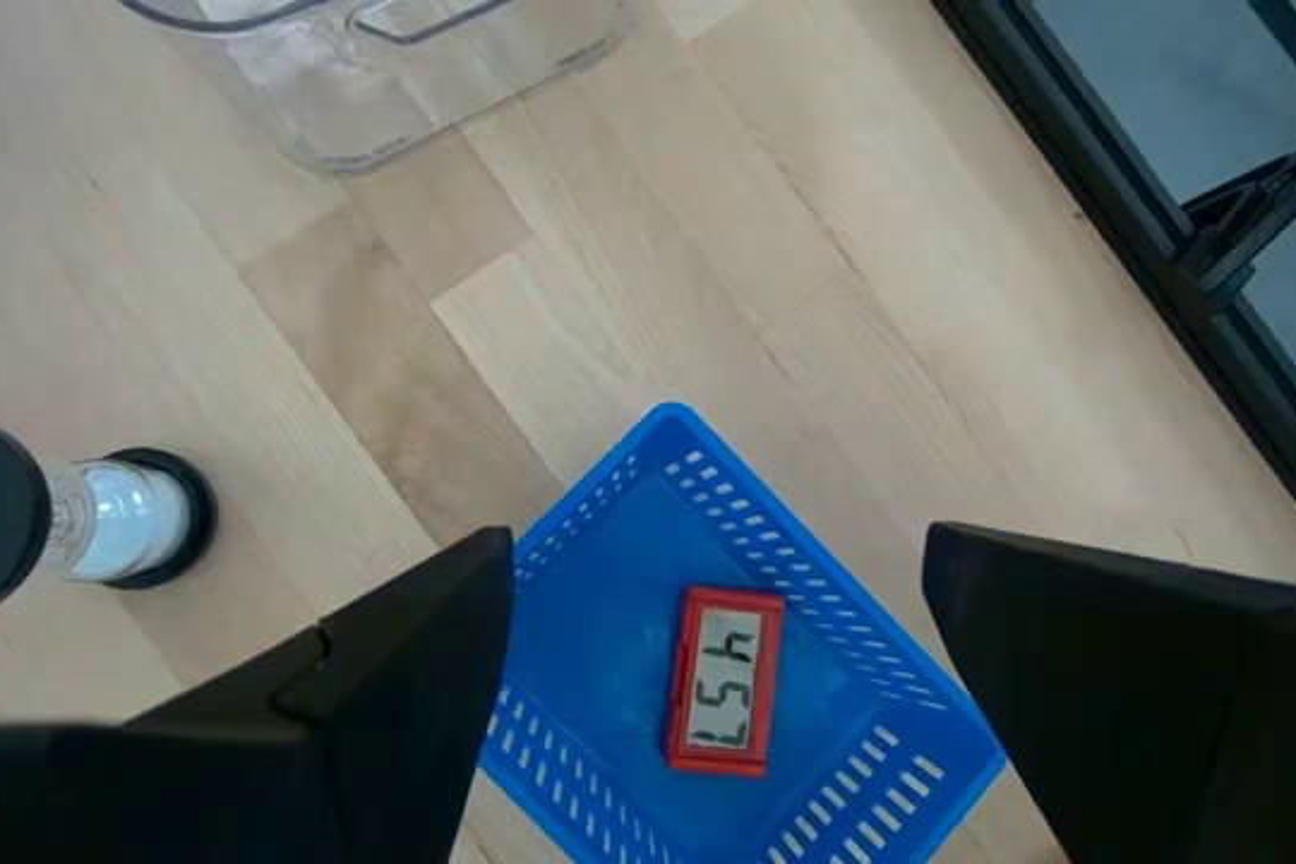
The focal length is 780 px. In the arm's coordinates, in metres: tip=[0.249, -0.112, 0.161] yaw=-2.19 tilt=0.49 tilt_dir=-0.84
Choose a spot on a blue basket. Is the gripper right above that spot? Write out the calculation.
Blue basket: at (668, 524)
Where the gripper would land: (628, 540)
Gap right in the image ~ 0.015 m
Gap up in the image ~ 0.005 m
Image right, in the arm's axes = (cos(yaw), sin(yaw)) = (cos(-2.19), sin(-2.19)) = (-0.580, -0.814)
Image up, in the arm's axes = (-sin(yaw), cos(yaw)) = (0.814, -0.580)
Move = gap right * image right + gap up * image up = 0.015 * (-0.580, -0.814) + 0.005 * (0.814, -0.580) = (-0.005, -0.015) m
Target = tip + move = (0.249, -0.112) + (-0.005, -0.015) = (0.244, -0.127) m
Length of the move = sqrt((-0.005)**2 + (-0.015)**2) = 0.016 m
Lined up (within 0.02 m)? 0.016 < 0.02, so yes
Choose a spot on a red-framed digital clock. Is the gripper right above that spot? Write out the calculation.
Red-framed digital clock: at (733, 620)
Where the gripper would land: (628, 540)
Gap right in the image ~ 0.036 m
Gap up in the image ~ -0.028 m
Image right, in the arm's axes = (cos(yaw), sin(yaw)) = (cos(-2.19), sin(-2.19)) = (-0.580, -0.814)
Image up, in the arm's axes = (-sin(yaw), cos(yaw)) = (0.814, -0.580)
Move = gap right * image right + gap up * image up = 0.036 * (-0.580, -0.814) + (-0.028) * (0.814, -0.580) = (-0.044, -0.013) m
Target = tip + move = (0.249, -0.112) + (-0.044, -0.013) = (0.205, -0.125) m
Length of the move = sqrt((-0.044)**2 + (-0.013)**2) = 0.046 m
Lined up (within 0.02 m)? 0.046 >= 0.02, so no
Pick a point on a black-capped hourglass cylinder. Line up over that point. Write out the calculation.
Black-capped hourglass cylinder: at (6, 514)
Where the gripper would land: (628, 540)
Gap right in the image ~ -0.144 m
Gap up in the image ~ 0.005 m
Image right, in the arm's axes = (cos(yaw), sin(yaw)) = (cos(-2.19), sin(-2.19)) = (-0.580, -0.814)
Image up, in the arm's axes = (-sin(yaw), cos(yaw)) = (0.814, -0.580)
Move = gap right * image right + gap up * image up = -0.144 * (-0.580, -0.814) + 0.005 * (0.814, -0.580) = (0.088, 0.114) m
Target = tip + move = (0.249, -0.112) + (0.088, 0.114) = (0.337, 0.002) m
Length of the move = sqrt(0.088**2 + 0.114**2) = 0.144 m
Lined up already (within 0.02 m)? 0.144 >= 0.02, so no
